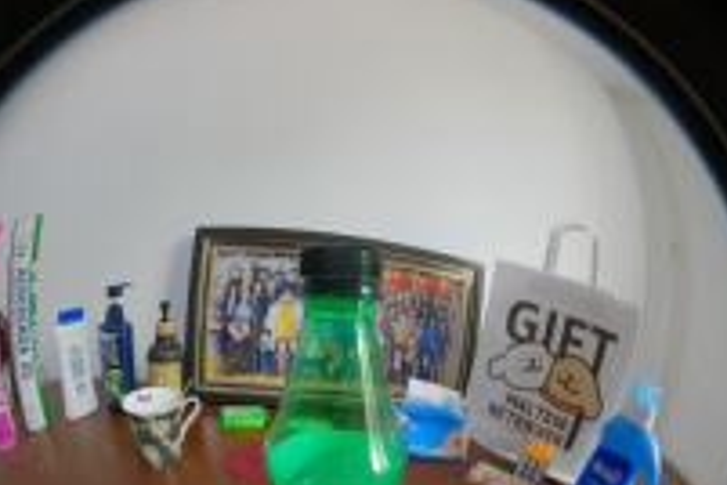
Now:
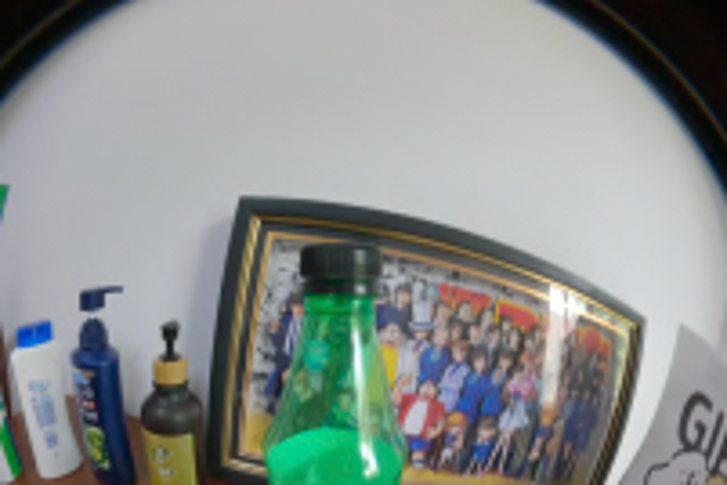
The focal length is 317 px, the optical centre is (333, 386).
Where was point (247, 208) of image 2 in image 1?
[201, 233]
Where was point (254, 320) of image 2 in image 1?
[209, 298]
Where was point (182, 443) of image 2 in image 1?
[174, 369]
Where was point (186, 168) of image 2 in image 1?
[156, 205]
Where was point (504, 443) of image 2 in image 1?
hidden
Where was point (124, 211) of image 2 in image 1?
[114, 235]
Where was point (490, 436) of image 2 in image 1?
hidden
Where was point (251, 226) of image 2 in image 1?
[204, 243]
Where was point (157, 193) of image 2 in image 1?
[137, 223]
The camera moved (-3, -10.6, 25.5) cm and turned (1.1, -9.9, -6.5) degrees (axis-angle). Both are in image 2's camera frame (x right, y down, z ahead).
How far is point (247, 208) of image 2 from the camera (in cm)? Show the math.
Same point in image 1: (201, 233)
Lens distortion: too large to triangulate
Depth by eye ≈ 30.7 cm
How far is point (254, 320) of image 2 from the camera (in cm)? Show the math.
Same point in image 1: (209, 298)
Lens distortion: too large to triangulate
Depth by eye ≈ 35.2 cm
